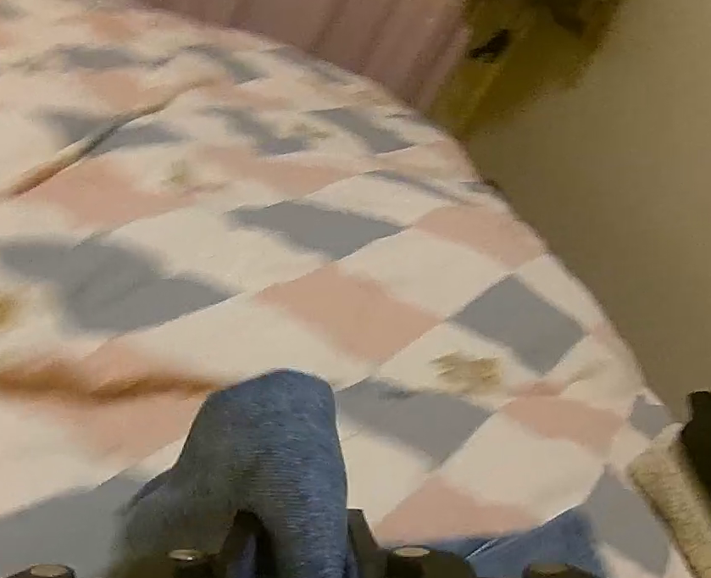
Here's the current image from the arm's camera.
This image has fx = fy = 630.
Input: What depth would a depth sensor at the camera report for the surface at (579, 310)? In cm, please.
Output: Around 80.7 centimeters
Input: What's the camera depth reading for the surface at (292, 325)? In cm, please.
Output: Around 54.0 centimeters
Input: How far is the surface at (471, 296) from where the picture was taken? In cm, please.
Output: Around 70.6 centimeters
Input: For this image, determine the depth of the surface at (669, 474). In cm, please.
Output: Around 60.3 centimeters
